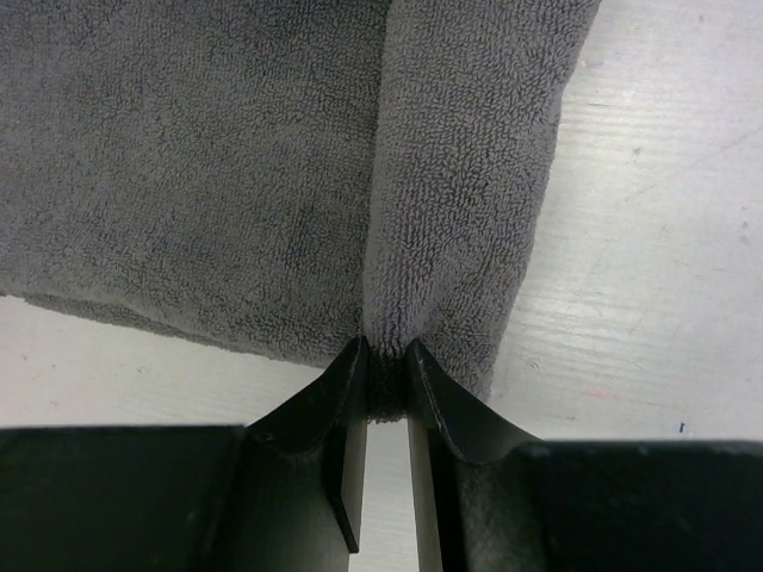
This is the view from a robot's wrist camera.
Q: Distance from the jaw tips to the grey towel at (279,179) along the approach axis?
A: approx. 5.1 centimeters
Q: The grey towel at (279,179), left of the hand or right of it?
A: left
